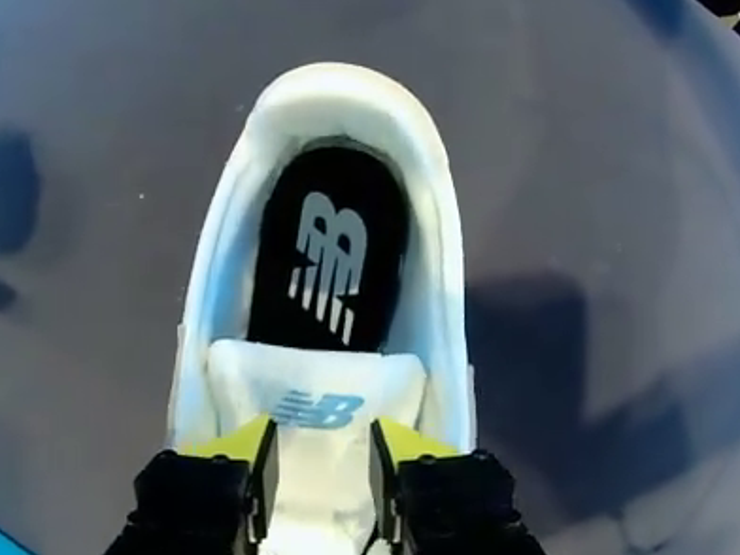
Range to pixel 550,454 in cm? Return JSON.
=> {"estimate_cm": 21.2}
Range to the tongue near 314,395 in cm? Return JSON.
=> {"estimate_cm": 10.9}
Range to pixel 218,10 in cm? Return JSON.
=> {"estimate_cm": 19.8}
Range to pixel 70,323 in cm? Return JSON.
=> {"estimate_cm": 19.6}
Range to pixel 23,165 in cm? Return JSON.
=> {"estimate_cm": 19.1}
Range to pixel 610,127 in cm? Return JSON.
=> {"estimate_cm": 21.2}
